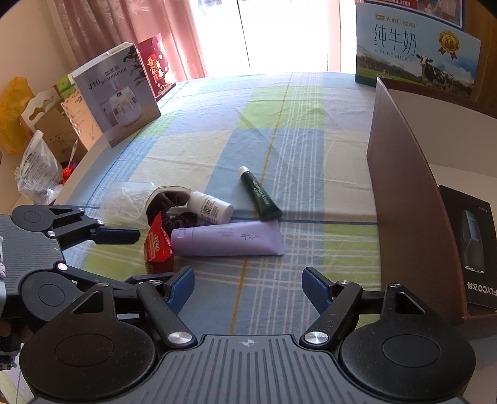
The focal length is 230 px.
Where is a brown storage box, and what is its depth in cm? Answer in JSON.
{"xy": [425, 132], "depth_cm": 21.2}
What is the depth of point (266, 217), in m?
0.24
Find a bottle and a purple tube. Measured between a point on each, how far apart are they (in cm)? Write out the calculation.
Bottle: at (213, 209), depth ~ 23.6 cm
Purple tube: at (240, 237), depth ~ 22.0 cm
Offset across the image ~ 3.9 cm
Depth offset = 23.6 - 22.0 = 1.6 cm
Total distance = sqrt(offset across the image**2 + depth offset**2) = sqrt(3.9**2 + 1.6**2) = 4.2 cm
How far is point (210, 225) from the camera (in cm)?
22.8
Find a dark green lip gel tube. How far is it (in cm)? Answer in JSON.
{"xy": [268, 211], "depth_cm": 24.1}
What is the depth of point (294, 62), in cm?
128.3
